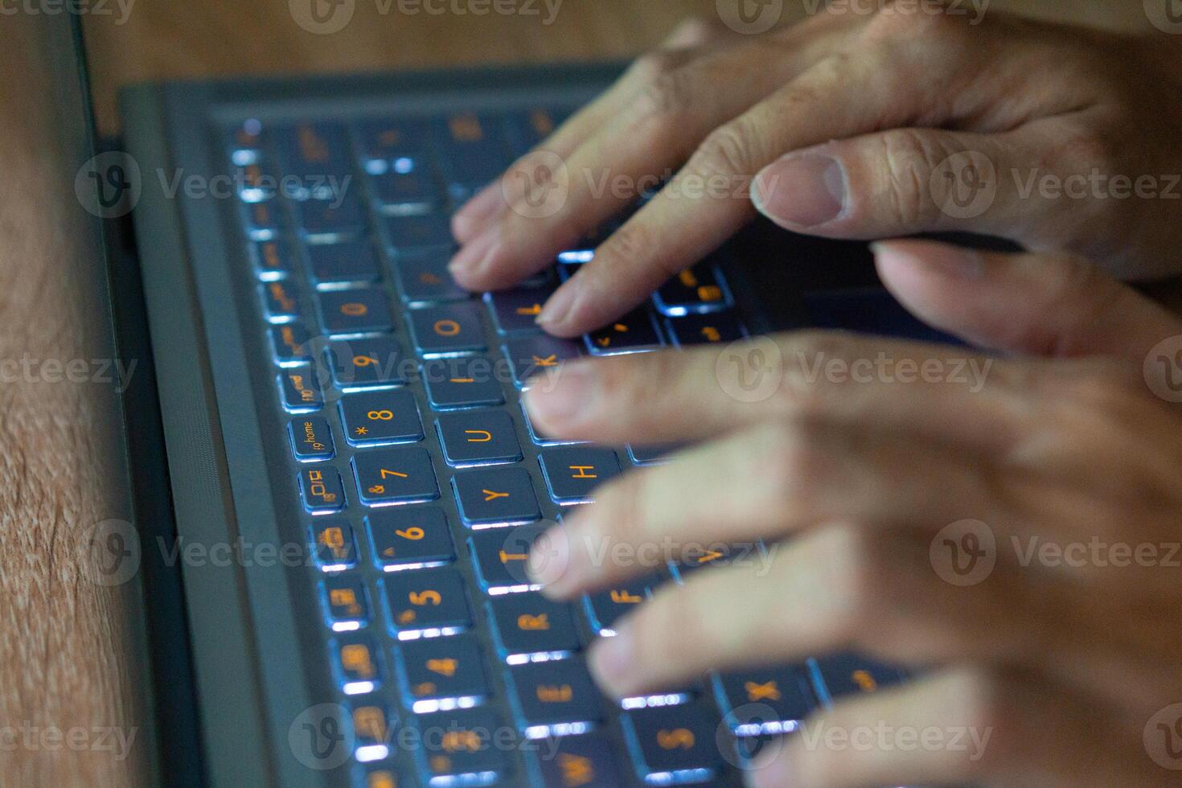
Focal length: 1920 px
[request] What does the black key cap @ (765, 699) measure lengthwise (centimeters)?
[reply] ~1.5 cm.
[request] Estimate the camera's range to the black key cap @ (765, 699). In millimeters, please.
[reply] ~297 mm.
